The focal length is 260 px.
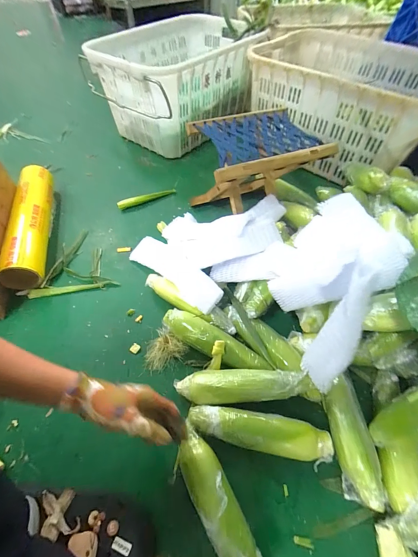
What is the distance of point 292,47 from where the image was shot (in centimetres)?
104.4

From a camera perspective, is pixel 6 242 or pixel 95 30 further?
pixel 95 30

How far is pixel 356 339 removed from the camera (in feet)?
1.233

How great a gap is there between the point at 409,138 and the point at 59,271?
3.216ft

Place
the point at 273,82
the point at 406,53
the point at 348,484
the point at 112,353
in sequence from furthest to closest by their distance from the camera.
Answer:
the point at 406,53, the point at 273,82, the point at 112,353, the point at 348,484

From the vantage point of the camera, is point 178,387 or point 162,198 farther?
point 162,198

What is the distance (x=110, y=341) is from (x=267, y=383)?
1.085 feet

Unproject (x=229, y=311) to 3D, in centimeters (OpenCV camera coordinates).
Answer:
(4.3, 7.0, 56.3)

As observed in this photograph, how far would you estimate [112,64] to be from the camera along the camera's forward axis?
2.451ft

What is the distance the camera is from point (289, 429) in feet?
1.399

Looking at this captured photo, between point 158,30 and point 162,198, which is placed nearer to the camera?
point 162,198

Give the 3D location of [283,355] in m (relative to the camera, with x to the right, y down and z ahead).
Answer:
(0.144, 0.148, 0.509)

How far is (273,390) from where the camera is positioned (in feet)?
1.463

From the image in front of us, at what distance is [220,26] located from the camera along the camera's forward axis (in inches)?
41.42

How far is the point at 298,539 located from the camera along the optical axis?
1.283 feet

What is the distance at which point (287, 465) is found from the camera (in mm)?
445

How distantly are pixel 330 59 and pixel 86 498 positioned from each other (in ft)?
5.471

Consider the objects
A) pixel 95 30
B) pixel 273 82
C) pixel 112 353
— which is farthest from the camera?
pixel 95 30

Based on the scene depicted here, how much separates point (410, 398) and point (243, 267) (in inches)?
13.67

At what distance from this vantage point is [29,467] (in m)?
0.434

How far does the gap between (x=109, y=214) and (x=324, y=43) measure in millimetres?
1143

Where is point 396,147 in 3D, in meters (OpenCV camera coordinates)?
(0.521, -0.366, 0.735)

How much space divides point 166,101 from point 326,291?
0.667m
